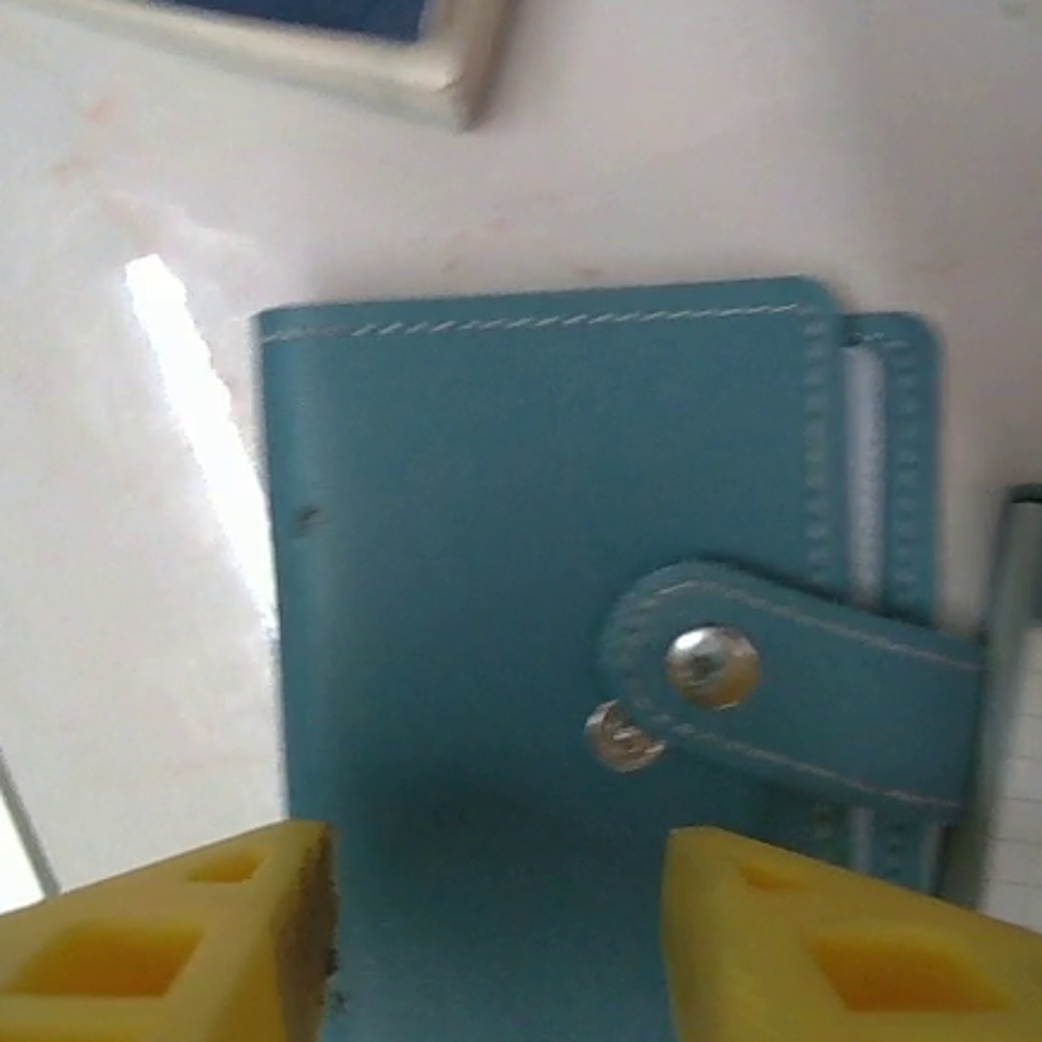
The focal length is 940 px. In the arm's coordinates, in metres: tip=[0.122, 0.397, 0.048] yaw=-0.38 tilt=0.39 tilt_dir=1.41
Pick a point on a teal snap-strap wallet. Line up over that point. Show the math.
Teal snap-strap wallet: at (542, 652)
Spot straight below the gripper: (515, 790)
Gap right in the picture ≈ 0.003 m
Gap up in the picture ≈ 0.017 m
Picture right, in the arm's axes = (cos(yaw), sin(yaw)) = (cos(-0.38), sin(-0.38)) = (0.929, -0.371)
Picture up, in the arm's axes = (-sin(yaw), cos(yaw)) = (0.371, 0.929)
Move = gap right × picture right + gap up × picture up = 0.003 × (0.929, -0.371) + 0.017 × (0.371, 0.929) = (0.009, 0.015) m
Target = tip + move = (0.122, 0.397) + (0.009, 0.015) = (0.131, 0.412) m
Length of the move = √(0.009² + 0.015²) = 0.017 m
Lined up before the move (within 0.02 m)? 0.017 < 0.02, so yes
